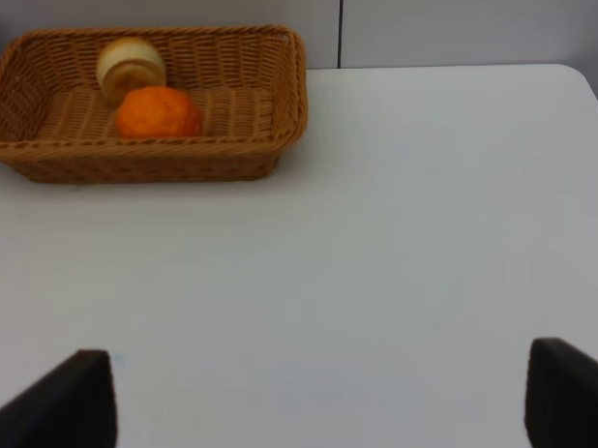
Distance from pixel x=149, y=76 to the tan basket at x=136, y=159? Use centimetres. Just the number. 11.3
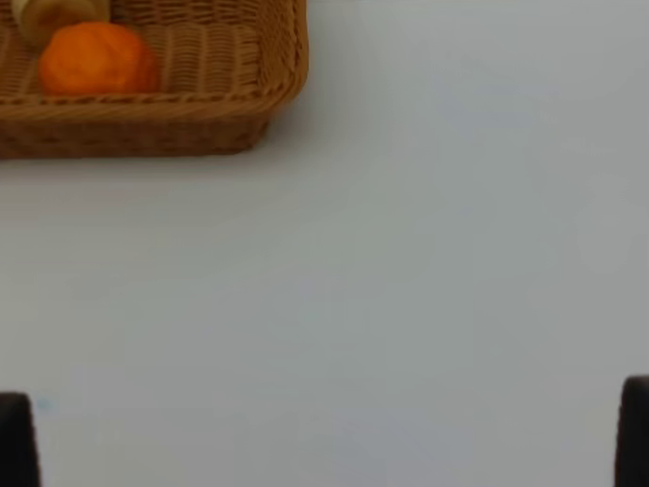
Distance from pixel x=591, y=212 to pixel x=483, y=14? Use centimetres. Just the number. 21.6
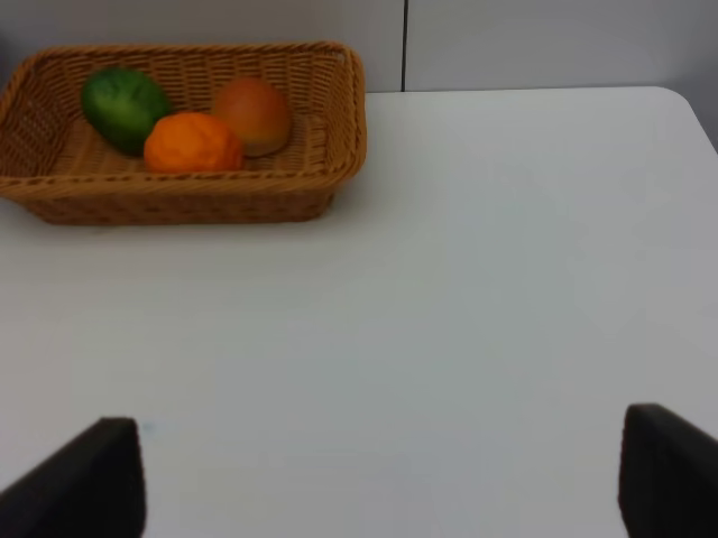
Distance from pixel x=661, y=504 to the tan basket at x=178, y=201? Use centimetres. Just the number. 44.9
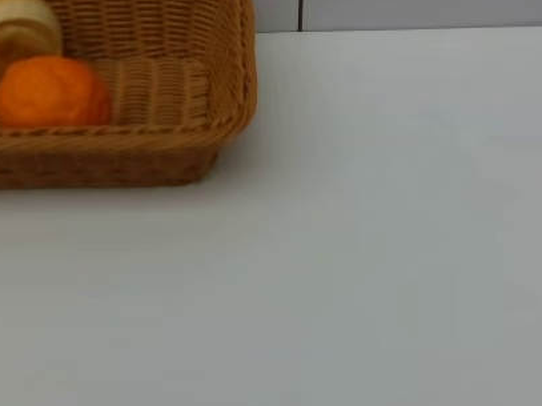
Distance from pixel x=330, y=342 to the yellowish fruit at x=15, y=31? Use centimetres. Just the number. 30.6
